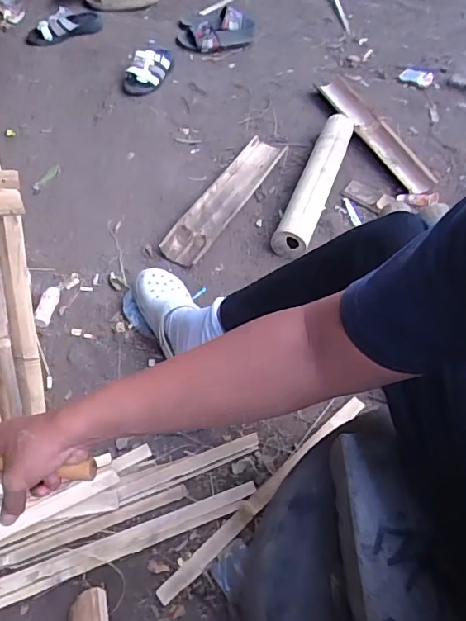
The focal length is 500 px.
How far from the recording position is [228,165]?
135.1cm

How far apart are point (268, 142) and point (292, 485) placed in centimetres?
102.7

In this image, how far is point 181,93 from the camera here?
4.849ft

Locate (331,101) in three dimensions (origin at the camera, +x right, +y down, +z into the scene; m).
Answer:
(0.301, -0.635, 1.515)

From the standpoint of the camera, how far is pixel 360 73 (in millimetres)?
1630

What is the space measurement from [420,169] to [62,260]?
3.200ft

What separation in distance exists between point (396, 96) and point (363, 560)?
143.8 cm

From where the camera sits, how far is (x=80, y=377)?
98.2cm

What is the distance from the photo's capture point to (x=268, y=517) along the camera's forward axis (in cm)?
67.2

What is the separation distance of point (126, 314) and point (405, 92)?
1.174 meters

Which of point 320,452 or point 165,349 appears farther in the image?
point 165,349

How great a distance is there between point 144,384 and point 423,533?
1.227 feet

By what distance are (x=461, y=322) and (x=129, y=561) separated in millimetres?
699

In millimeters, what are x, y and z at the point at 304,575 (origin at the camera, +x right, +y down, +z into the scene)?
(89, 328, 617)

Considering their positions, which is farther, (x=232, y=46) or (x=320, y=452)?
(x=232, y=46)

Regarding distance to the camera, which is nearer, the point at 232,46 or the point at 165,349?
the point at 165,349

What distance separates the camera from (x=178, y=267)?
115.4 centimetres

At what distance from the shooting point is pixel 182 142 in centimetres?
141.6

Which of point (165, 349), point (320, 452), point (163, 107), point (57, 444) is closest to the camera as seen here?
point (57, 444)

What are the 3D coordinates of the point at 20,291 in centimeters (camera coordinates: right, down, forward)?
(-31.8, -2.8, 74.2)

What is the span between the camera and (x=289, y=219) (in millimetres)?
1155

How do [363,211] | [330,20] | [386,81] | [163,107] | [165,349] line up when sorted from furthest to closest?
[330,20] > [386,81] > [163,107] > [363,211] > [165,349]

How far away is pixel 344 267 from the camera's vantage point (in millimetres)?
725
